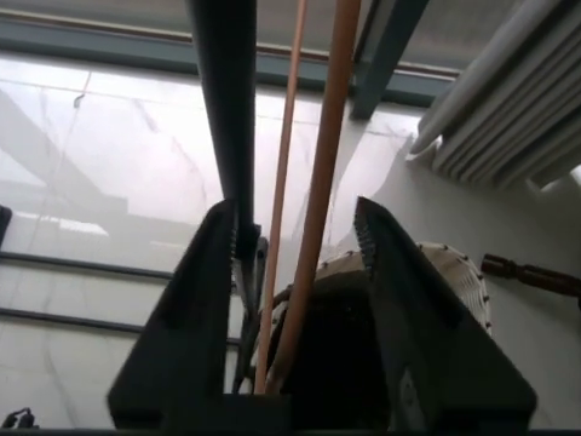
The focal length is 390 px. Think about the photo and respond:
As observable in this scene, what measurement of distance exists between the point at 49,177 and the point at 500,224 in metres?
1.30

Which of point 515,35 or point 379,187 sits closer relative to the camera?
point 515,35

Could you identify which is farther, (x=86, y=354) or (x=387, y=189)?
(x=387, y=189)

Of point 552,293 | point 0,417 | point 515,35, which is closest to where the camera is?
point 515,35

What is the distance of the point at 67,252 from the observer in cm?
102.8

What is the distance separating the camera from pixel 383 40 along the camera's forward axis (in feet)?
3.05

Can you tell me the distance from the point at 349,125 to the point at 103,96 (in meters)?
0.76

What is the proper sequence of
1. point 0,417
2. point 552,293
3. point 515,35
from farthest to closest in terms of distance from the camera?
1. point 552,293
2. point 0,417
3. point 515,35

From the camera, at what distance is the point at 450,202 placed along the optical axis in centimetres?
116.1

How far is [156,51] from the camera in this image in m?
1.17

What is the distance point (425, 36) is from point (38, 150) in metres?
1.15

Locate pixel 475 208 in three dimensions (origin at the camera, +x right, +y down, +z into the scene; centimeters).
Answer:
(52.7, -2.6, 115.9)

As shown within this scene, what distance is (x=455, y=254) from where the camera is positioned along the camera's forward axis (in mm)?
665

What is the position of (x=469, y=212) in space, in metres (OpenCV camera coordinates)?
(0.508, -0.015, 1.154)

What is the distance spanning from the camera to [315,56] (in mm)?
1198

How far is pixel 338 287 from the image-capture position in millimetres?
857

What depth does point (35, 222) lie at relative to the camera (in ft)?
3.42

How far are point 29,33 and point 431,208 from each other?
52.11 inches

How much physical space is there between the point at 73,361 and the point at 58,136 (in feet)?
2.12

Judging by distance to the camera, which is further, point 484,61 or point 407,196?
point 407,196

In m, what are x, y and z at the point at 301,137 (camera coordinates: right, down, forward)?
(0.034, -0.242, 1.189)

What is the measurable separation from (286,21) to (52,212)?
2.797 feet

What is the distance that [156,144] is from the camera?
1.14m
